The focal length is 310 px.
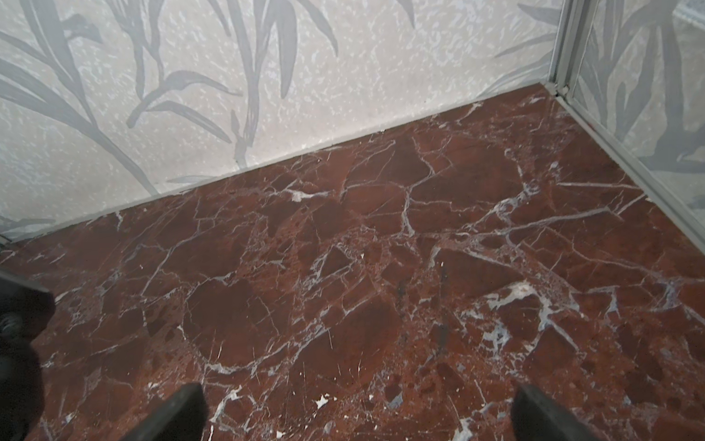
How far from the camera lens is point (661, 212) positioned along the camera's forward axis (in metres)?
0.346

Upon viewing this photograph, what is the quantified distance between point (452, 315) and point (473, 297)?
31 mm

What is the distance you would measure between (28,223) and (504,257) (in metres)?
0.945

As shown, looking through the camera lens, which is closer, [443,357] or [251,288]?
[443,357]

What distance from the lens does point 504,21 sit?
19.47 inches

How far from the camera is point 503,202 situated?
1.336 feet

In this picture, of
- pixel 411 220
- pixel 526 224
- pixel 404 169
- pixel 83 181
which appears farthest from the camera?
pixel 83 181

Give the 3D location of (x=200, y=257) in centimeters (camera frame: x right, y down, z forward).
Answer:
(-24.1, 5.5, 49.6)

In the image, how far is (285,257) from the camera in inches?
17.67

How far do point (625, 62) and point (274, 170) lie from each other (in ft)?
1.822

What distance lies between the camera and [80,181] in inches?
24.68

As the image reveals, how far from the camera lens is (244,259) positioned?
1.533 ft

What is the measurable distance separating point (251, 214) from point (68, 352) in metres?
0.313

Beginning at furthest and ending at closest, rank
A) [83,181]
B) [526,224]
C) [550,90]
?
[83,181], [550,90], [526,224]

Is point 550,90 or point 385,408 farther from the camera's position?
point 550,90

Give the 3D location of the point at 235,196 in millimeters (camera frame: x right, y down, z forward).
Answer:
(-210, -39, 561)

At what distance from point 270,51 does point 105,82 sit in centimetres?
26.9

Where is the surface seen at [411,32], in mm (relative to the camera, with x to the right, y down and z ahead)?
(92, -278, 494)

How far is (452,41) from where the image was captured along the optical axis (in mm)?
509

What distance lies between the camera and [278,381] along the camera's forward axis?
347mm

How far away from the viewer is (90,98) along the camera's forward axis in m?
0.517

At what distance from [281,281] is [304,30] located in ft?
1.166

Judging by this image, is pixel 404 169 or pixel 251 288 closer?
pixel 251 288
